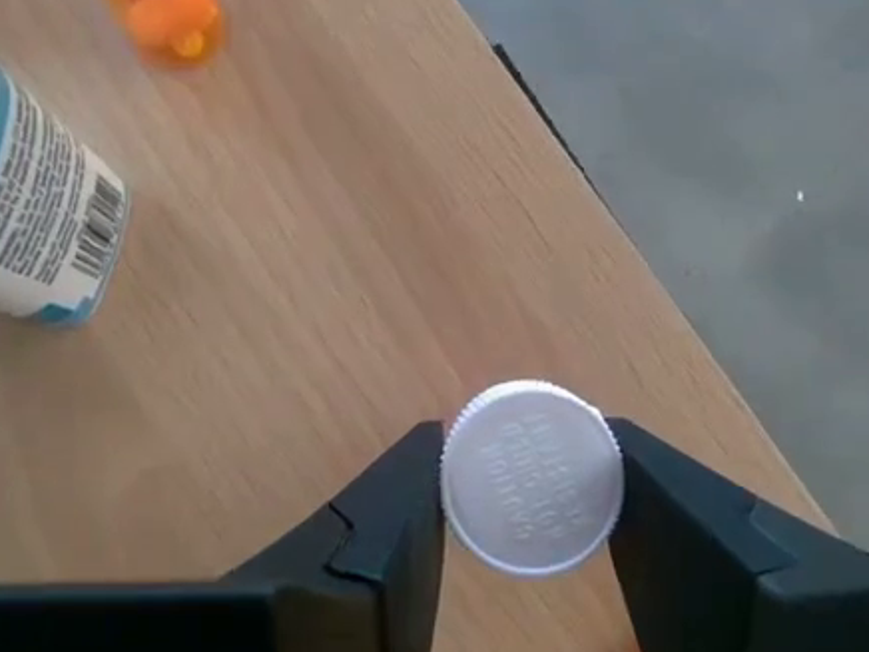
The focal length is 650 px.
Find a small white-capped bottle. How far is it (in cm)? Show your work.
Location: (531, 481)
Endpoints: (532, 379), (532, 577)
Size in pixels = 577 - 379 = 198 px
Actual size ~ 2.7 cm
Distance = focal length * actual size / size in pixels = 650 * 2.7 / 198 = 8.9 cm
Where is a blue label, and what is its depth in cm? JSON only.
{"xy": [34, 192], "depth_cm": 10.3}
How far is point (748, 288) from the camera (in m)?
1.233
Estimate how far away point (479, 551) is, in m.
0.087
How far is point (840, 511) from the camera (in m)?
1.202
